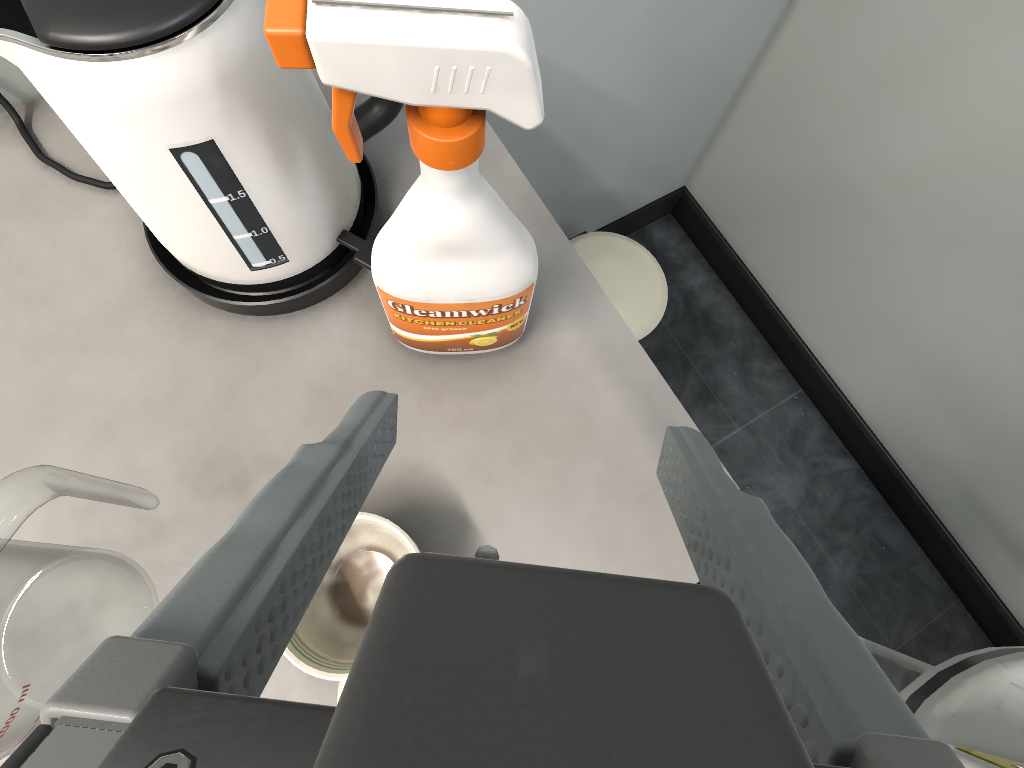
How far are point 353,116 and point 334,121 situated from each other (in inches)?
0.52

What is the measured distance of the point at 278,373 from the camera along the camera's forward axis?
1.374ft

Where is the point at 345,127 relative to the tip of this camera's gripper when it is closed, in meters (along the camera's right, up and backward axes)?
(-0.073, 0.120, -0.054)

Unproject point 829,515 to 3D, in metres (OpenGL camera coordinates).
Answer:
(0.778, -0.322, -1.339)

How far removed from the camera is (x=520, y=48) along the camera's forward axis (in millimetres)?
188

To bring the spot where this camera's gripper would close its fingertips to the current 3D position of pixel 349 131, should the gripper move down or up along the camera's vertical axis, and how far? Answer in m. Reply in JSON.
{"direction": "up", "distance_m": 0.119}

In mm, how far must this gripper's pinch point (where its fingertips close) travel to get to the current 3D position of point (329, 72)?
143

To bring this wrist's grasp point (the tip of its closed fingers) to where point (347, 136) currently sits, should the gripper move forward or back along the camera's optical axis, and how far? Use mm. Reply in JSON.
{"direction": "forward", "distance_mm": 59}

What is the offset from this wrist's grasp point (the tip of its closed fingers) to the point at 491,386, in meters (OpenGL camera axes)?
(-0.021, 0.013, -0.259)

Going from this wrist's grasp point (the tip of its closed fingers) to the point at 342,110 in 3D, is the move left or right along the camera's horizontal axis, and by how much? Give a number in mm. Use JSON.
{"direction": "left", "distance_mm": 71}

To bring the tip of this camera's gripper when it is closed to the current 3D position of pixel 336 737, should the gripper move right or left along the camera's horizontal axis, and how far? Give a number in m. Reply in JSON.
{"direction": "left", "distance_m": 0.016}

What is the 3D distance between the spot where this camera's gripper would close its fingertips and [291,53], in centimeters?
15.3

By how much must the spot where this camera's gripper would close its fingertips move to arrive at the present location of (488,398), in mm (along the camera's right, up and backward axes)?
(-24, 4, -256)

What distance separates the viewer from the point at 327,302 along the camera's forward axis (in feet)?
1.437

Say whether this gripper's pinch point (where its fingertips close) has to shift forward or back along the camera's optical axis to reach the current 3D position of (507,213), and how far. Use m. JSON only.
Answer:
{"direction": "forward", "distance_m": 0.134}

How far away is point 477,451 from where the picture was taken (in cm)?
41.2

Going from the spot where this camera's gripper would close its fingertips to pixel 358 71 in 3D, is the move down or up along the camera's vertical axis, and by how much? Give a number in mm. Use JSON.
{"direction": "up", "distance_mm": 124}

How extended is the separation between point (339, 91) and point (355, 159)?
3.8 centimetres

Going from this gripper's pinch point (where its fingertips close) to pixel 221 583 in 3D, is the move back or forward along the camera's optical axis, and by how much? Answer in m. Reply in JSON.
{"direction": "back", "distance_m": 0.083}
